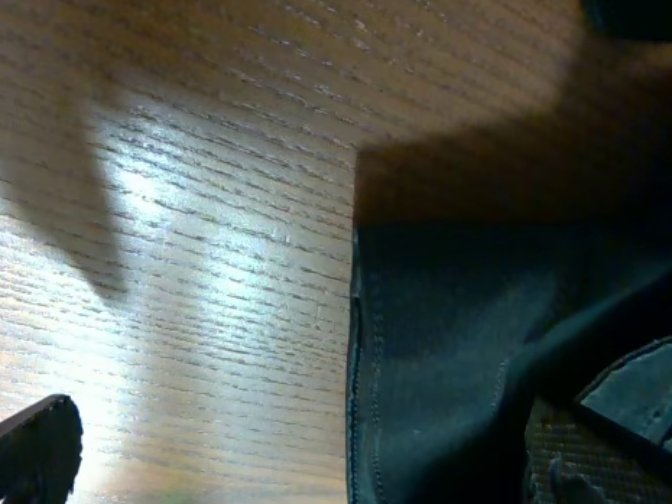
Question: The spot at pixel (625, 282) is how far from the camera?
Answer: The camera is 115 millimetres from the spot at pixel (625, 282).

Question: distance from the spot at pixel (314, 104) to the spot at pixel (85, 350)?
Answer: 84 millimetres

Question: Work out how far the spot at pixel (506, 316) is from the spot at pixel (658, 367).
Answer: Looks like 50 millimetres.

Question: Tell me the distance between the camera and the spot at pixel (658, 367).
Answer: 129 millimetres from the camera.

Question: What's the 3D distance the spot at pixel (117, 139) to the spot at pixel (575, 246)?
Answer: It comes to 99 millimetres.

Question: For my depth test, please say which of the spot at pixel (85, 350) and the spot at pixel (117, 139) is the farther object.
Answer: The spot at pixel (85, 350) is the more distant one.

Question: Does the spot at pixel (314, 104) appear closer to the camera than the spot at pixel (575, 246) in this picture?
Answer: yes

